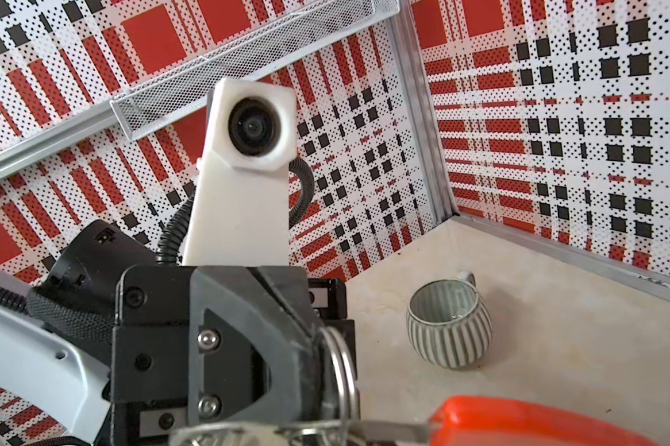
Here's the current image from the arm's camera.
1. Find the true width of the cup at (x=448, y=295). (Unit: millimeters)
95 mm.
